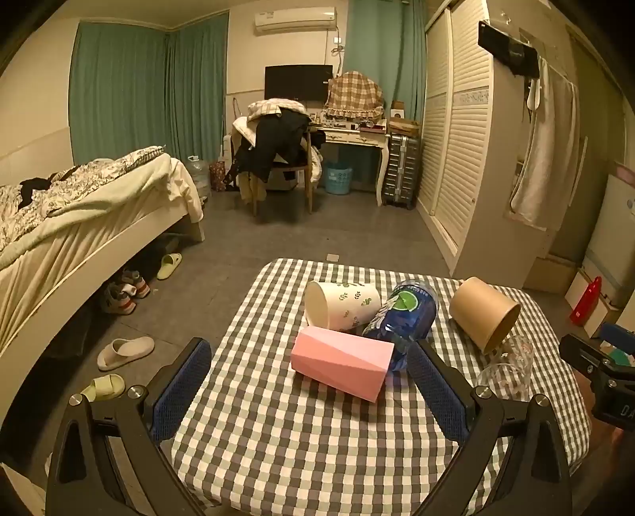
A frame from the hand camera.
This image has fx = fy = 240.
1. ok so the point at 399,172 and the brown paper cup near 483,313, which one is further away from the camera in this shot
the point at 399,172
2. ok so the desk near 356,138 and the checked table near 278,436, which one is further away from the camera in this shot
the desk
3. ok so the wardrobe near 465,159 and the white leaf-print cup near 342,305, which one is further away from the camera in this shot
the wardrobe
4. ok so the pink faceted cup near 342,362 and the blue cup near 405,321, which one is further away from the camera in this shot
the blue cup
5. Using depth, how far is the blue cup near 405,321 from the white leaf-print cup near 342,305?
0.074 m
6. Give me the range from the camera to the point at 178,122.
2.648 m
